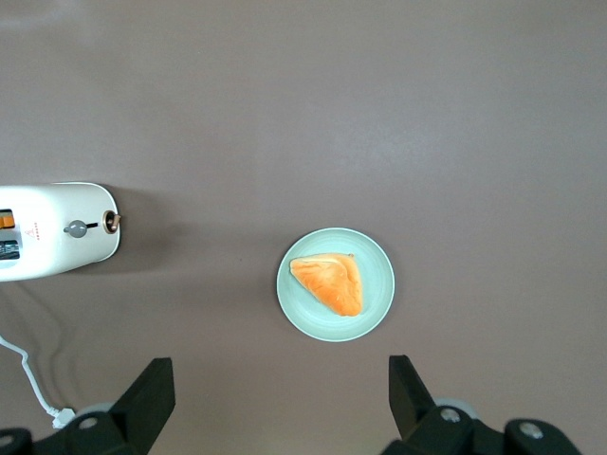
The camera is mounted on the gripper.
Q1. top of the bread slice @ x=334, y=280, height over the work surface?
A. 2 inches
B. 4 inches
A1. A

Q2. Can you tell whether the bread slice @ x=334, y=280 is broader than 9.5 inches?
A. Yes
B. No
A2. B

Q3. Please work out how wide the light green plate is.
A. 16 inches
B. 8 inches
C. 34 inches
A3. B

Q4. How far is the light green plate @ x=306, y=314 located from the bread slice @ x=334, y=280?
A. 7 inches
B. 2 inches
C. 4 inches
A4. C

